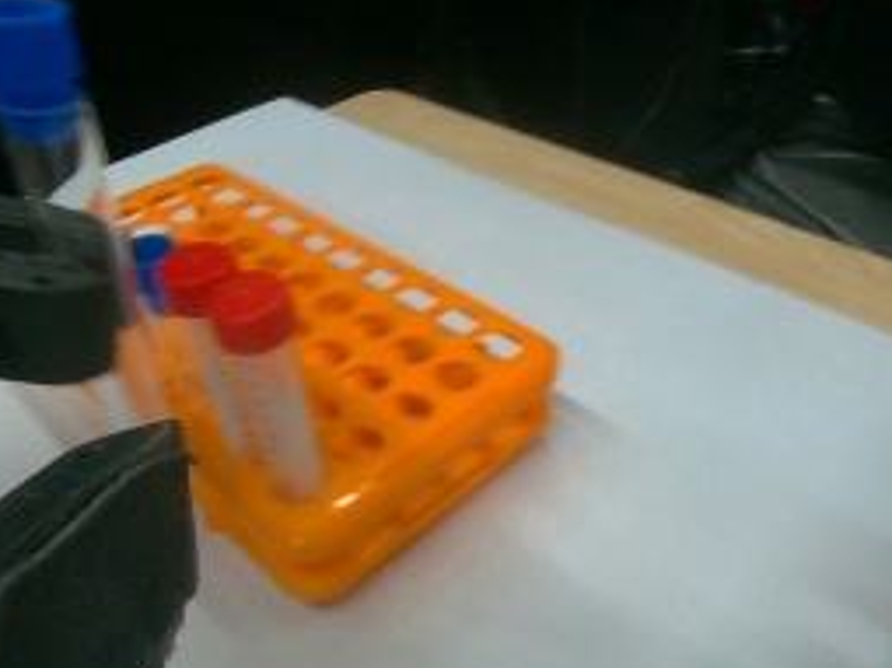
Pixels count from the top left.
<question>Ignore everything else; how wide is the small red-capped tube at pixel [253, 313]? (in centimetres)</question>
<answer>1.7 centimetres.</answer>
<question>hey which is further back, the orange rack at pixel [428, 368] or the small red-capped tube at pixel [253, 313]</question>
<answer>The orange rack.</answer>
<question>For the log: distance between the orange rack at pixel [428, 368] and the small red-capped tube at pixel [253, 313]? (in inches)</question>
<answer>3.9 inches.</answer>
